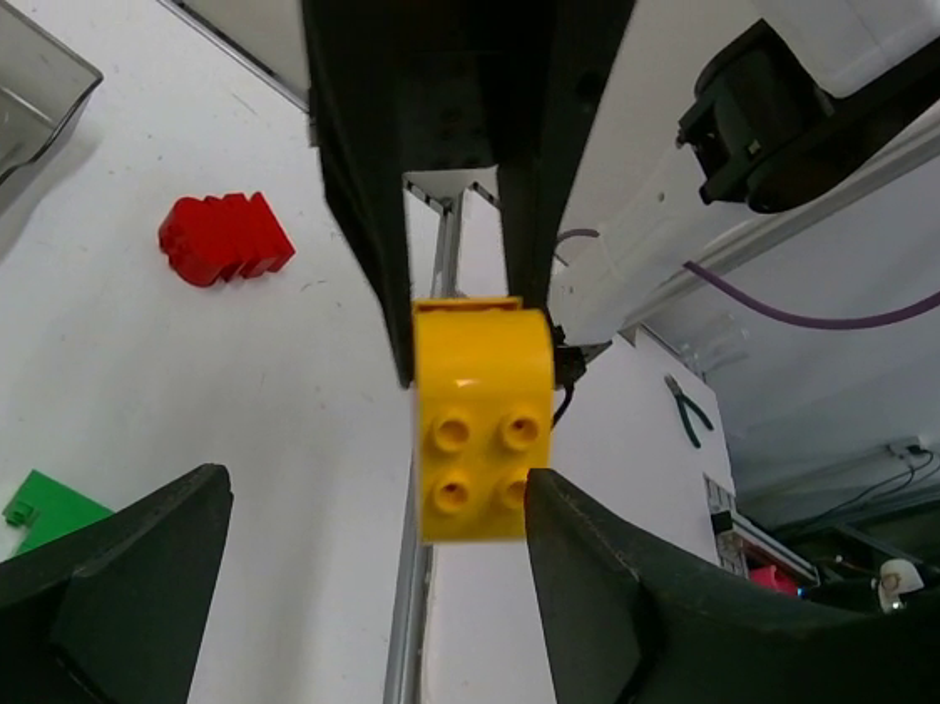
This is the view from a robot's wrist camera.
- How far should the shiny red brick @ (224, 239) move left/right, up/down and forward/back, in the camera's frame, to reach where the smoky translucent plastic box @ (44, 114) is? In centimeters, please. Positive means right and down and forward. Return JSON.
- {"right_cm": -13.1, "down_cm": -8.9, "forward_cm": -2.5}
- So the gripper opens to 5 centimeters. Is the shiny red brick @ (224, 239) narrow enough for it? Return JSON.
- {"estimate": false}
